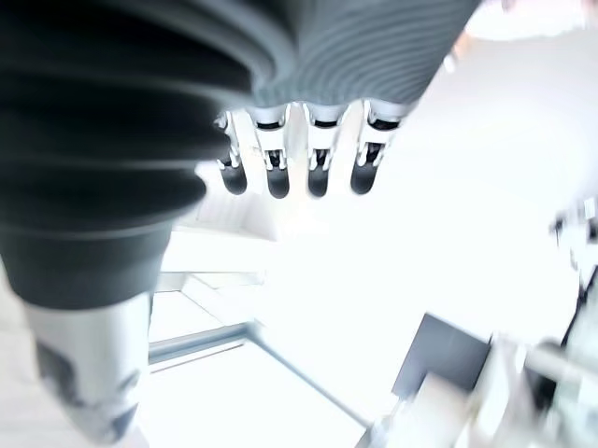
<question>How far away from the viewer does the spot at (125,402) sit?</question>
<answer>11 cm.</answer>
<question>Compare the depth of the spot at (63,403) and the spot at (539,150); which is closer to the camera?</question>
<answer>The spot at (63,403).</answer>
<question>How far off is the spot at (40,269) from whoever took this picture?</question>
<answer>7 cm.</answer>
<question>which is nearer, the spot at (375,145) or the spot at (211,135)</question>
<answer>The spot at (211,135).</answer>
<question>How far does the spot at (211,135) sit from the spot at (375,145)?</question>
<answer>10 cm.</answer>
